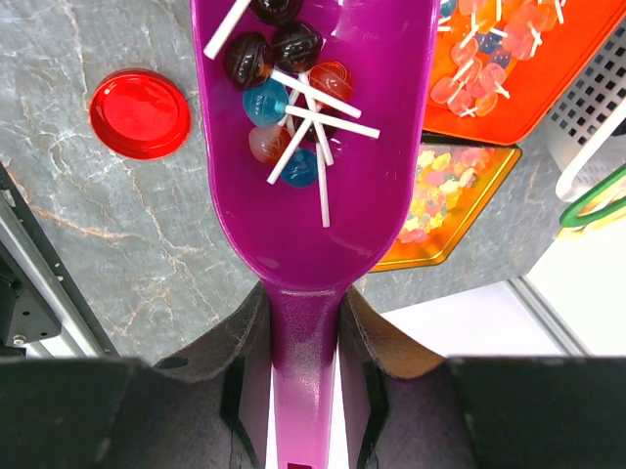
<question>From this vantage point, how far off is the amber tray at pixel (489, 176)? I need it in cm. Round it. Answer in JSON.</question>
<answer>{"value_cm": 39}</answer>
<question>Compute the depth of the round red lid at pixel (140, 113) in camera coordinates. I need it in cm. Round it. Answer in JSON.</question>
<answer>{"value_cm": 27}</answer>
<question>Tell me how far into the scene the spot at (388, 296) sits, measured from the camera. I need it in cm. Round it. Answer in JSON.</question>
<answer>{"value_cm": 60}</answer>
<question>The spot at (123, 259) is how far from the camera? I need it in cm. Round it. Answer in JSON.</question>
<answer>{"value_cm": 36}</answer>
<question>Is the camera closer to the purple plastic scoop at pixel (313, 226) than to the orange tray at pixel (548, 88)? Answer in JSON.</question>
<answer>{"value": true}</answer>
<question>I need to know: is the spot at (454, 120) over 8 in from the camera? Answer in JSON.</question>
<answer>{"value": true}</answer>
